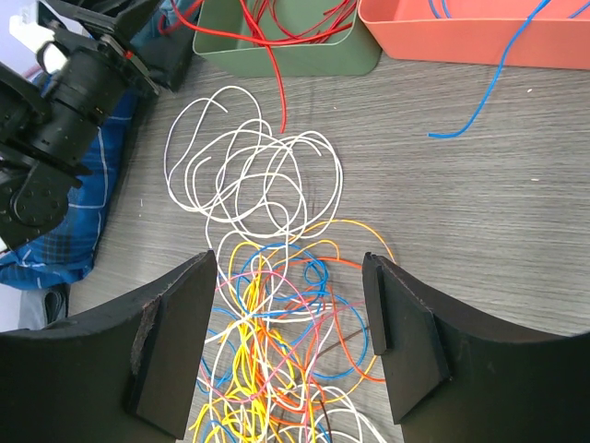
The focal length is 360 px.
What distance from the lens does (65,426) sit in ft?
0.198

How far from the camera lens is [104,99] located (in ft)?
1.096

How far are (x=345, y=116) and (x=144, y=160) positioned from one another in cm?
29.6

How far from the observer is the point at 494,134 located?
26.2cm

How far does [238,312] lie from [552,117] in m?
0.314

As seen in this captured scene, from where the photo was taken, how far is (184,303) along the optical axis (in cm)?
11.0

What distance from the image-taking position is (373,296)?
5.51 inches

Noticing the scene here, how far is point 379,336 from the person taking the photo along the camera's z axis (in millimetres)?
131

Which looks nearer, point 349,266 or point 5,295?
point 349,266

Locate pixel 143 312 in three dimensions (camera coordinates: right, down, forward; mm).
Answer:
(-36, 21, 85)

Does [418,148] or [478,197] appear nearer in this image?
[478,197]

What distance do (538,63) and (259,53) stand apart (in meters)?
0.219

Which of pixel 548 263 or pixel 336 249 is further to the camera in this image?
pixel 336 249

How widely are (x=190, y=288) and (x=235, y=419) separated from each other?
292 millimetres

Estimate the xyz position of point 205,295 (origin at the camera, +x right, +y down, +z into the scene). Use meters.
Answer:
(-0.034, 0.028, 0.133)

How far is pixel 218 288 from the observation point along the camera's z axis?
1.278 feet

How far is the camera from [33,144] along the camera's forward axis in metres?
0.300
